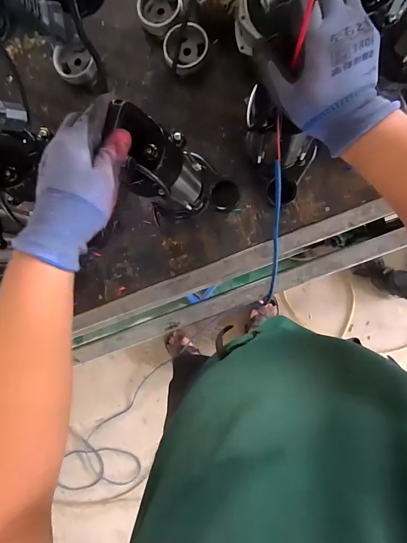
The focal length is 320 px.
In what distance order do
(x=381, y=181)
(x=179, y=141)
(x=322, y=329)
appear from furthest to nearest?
(x=322, y=329) → (x=179, y=141) → (x=381, y=181)

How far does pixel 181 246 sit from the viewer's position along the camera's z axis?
25.39 inches

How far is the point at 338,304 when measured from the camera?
4.472ft

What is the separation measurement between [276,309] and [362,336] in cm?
37.8

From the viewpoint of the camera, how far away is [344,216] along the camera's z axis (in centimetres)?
60.3

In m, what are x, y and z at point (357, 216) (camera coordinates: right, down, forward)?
(0.288, -0.104, 0.602)

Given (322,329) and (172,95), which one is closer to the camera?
(172,95)

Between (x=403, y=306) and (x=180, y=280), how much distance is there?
104.9 cm

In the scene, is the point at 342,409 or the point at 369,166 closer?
the point at 342,409

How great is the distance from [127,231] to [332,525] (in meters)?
0.56

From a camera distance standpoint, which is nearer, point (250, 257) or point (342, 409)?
point (342, 409)

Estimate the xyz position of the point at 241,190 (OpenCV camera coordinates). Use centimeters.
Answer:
(7.5, -16.1, 63.1)

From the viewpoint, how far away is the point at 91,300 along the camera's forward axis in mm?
666

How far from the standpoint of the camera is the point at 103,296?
661 millimetres

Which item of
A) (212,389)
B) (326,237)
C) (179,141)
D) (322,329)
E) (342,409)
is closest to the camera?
(342,409)

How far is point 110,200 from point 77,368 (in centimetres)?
137.9

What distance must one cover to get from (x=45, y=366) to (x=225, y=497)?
188 millimetres

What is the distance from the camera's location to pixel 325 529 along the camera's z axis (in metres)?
0.19

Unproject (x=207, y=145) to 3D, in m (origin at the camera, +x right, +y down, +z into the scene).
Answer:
(0.008, -0.259, 0.646)

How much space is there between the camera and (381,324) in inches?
51.99

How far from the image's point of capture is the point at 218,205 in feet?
1.82

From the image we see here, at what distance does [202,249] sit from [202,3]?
0.46 m

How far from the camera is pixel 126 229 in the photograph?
651mm
